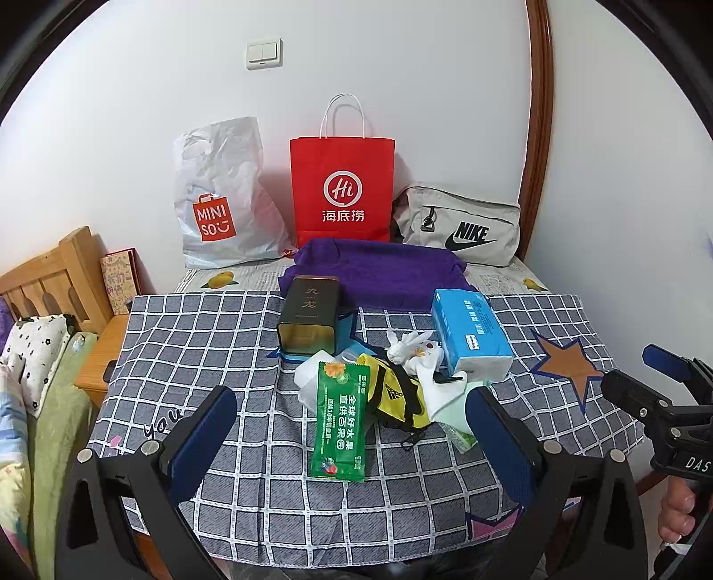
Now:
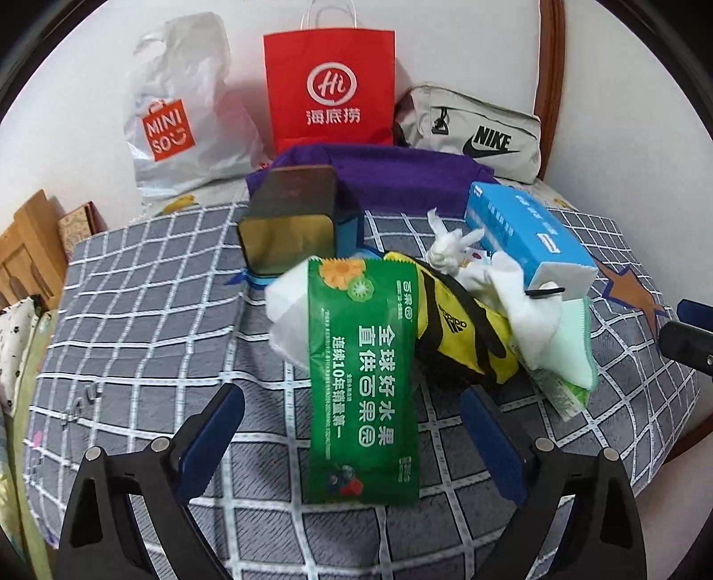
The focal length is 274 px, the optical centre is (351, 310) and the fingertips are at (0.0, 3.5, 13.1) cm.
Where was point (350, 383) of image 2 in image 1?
[334, 419]
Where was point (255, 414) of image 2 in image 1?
[286, 432]
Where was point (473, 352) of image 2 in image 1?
[402, 410]
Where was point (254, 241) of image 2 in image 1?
[284, 332]
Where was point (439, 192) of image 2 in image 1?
[415, 292]
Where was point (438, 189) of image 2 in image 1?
[414, 290]
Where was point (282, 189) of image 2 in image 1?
[302, 299]
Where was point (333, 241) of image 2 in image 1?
[334, 336]
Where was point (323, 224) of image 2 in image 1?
[327, 329]
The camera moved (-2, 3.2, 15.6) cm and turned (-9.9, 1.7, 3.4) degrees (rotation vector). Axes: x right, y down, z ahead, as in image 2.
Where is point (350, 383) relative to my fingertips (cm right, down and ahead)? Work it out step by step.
In image 1: (334, 419)
Lens distortion: too large to triangulate
Estimated depth ≈ 12.3 cm
Right of the camera = (x − centre x) × depth / focal length = (350 − 351) × 12.3 / 274 = 0.0 cm
Down from the camera = (y − centre y) × depth / focal length = (383 − 310) × 12.3 / 274 = 3.3 cm
From the fingertips = (right, down, depth) − fingertips = (0.0, 3.3, 12.3) − (0.0, 3.5, 13.1) = (0.0, -0.2, -0.8) cm
Is that point where the fingertips would close? yes
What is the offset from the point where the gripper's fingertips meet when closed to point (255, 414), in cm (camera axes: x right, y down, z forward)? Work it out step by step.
In image 1: (286, 432)
Lens distortion: small
Without the rotation = (286, 432) rotated by (9.9, -1.7, -3.4) degrees = (287, 383)
Shift in x = 287 − 255 = 32 px
Pixels from centre = 287 − 351 = -64 px
Depth = (focal length × move right − pixels from centre × move ahead) / shift = (274 × (-2) − (-64) × 15.6) / 32 = (-548 − (-998.4)) / 32 = 450.4 / 32 = 14.1 cm
Right of the camera ≈ -5.5 cm
Down from the camera ≈ 5.9 cm
From the fingertips = (right, down, depth) − fingertips = (-5.5, 5.9, 14.1) − (0.0, 3.5, 13.1) = (-5.5, 2.4, 1.0) cm
Is that point where the fingertips would close? no
